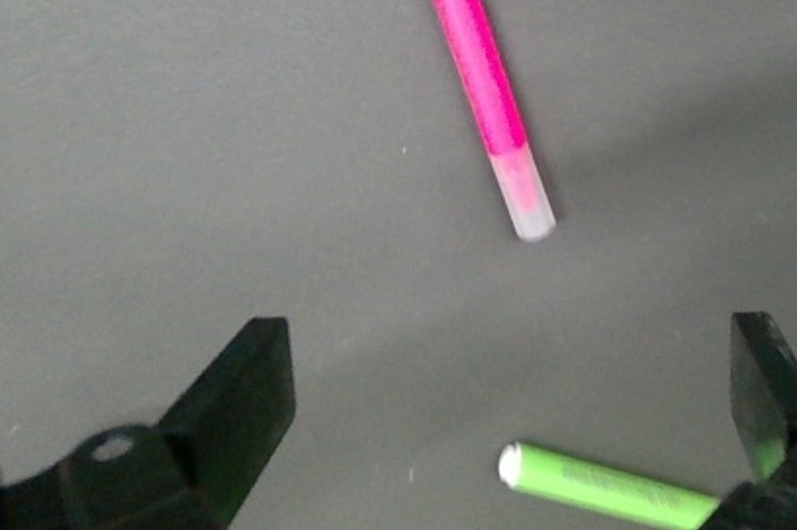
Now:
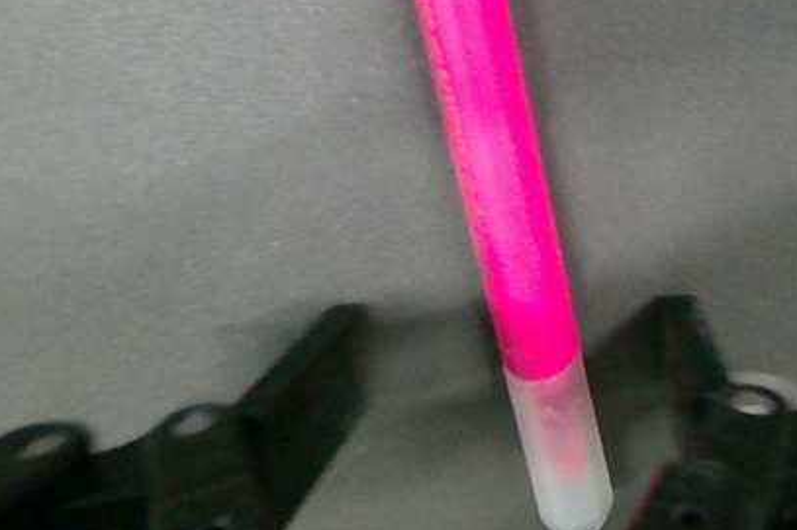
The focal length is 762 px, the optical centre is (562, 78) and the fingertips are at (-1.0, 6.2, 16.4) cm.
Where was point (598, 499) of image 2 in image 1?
[546, 221]
